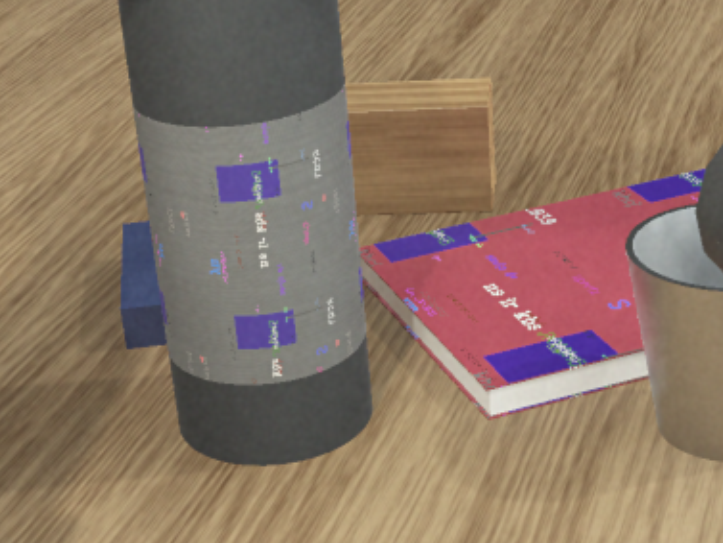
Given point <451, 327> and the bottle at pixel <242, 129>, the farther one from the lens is point <451, 327>.
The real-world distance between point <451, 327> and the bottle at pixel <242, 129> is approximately 7 in.
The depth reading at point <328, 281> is 28 in.
